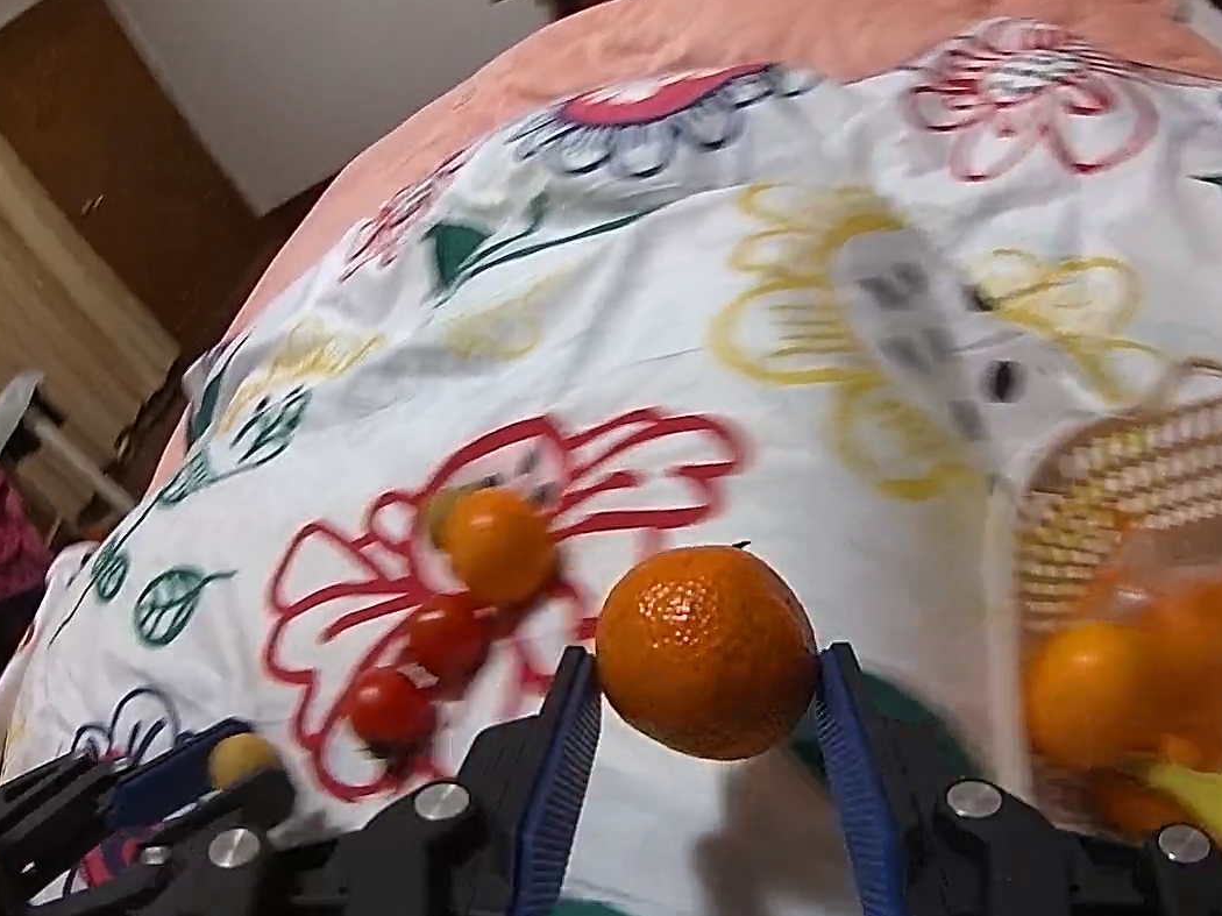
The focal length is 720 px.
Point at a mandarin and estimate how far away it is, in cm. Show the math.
Position in the image: (704, 652)
Endpoints: (596, 653), (816, 653)
Span in pixels = 816 − 596 = 220 px
True span ≈ 3.8 cm
Distance from the camera = focal length × true span / span in pixels = 720 × 3.8 / 220 = 12.4 cm
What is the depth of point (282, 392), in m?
0.57
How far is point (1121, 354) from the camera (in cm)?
28.9
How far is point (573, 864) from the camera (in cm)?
14.4
